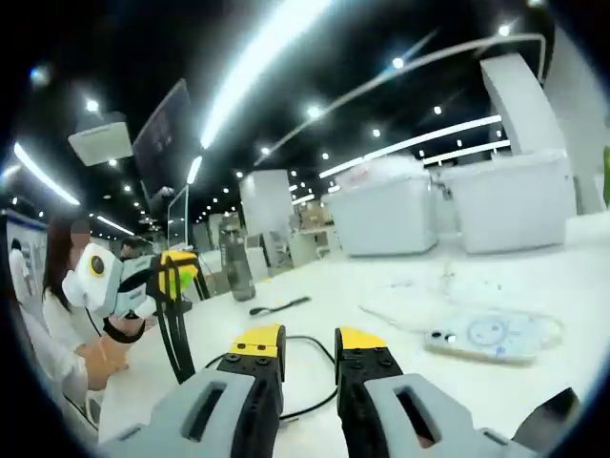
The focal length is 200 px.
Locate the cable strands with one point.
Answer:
(177, 335)

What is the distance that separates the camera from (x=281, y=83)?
2341mm

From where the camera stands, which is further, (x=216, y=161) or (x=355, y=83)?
(x=216, y=161)

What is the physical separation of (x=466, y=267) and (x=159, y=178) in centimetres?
125.1

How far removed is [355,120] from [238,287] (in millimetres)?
4116

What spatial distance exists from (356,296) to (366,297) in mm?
24

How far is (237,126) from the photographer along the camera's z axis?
10.444ft

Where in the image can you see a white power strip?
(488,335)

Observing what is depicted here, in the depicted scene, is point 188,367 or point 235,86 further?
point 235,86

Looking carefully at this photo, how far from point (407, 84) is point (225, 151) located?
154.02 inches

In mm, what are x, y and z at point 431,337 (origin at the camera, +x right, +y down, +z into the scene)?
(135, 126, 182)

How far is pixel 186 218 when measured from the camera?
2.162 ft

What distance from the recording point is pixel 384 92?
274.9cm

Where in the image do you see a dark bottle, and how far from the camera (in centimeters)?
[236,262], 50.9 centimeters

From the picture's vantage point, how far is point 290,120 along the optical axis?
132.30 inches

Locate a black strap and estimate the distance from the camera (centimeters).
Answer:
(279, 306), 43.2 centimeters

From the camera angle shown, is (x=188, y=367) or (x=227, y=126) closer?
(x=188, y=367)

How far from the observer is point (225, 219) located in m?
0.522

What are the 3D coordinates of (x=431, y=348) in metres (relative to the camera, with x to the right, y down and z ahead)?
(0.134, 0.138, 0.174)

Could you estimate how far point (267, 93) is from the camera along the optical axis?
2512 millimetres

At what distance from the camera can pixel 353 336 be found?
90 mm
